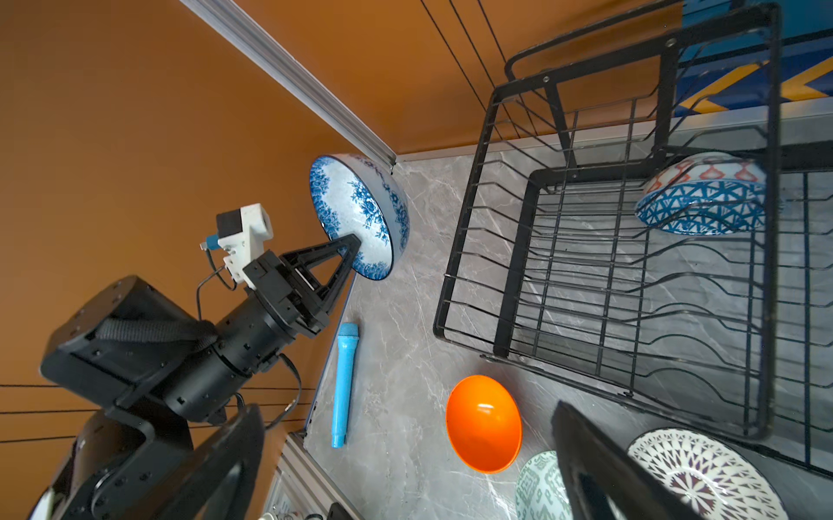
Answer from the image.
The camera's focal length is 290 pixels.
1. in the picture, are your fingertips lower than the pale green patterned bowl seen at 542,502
no
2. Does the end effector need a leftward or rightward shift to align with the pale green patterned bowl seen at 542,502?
right
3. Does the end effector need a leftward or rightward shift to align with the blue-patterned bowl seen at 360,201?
left
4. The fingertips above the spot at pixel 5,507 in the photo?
yes
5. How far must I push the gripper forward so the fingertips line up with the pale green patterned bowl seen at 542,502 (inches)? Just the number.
5.2
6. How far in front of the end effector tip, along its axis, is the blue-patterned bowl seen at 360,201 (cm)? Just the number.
23.1
